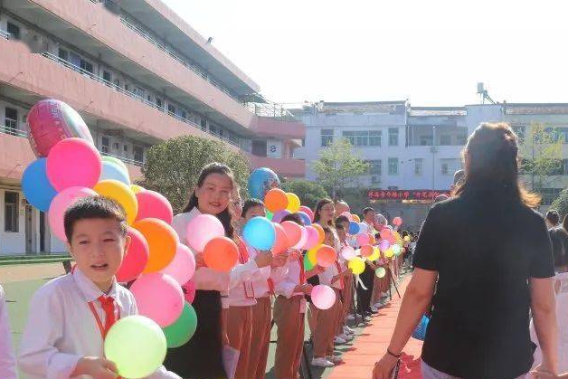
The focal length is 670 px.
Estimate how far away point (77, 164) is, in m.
2.85
